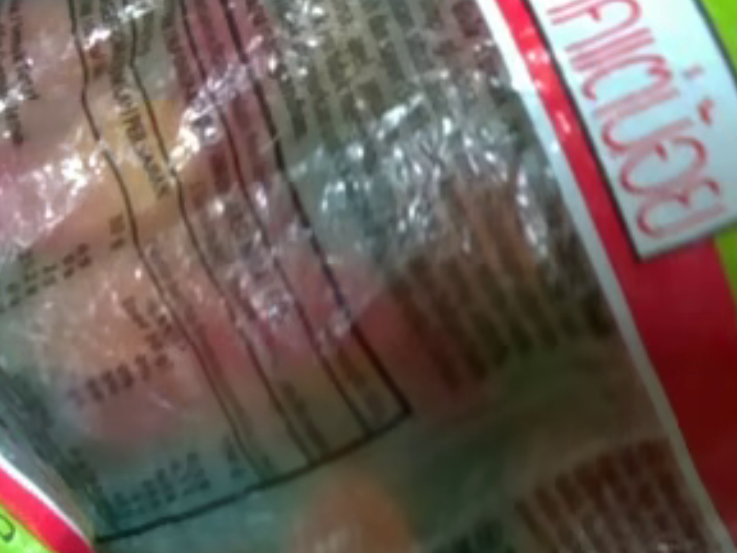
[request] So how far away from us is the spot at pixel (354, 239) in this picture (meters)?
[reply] around 0.081 m
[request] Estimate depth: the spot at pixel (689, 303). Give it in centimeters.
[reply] around 7.6 cm
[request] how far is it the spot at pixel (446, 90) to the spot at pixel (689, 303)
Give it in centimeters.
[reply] around 3.1 cm
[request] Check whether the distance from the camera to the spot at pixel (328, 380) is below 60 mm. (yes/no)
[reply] no
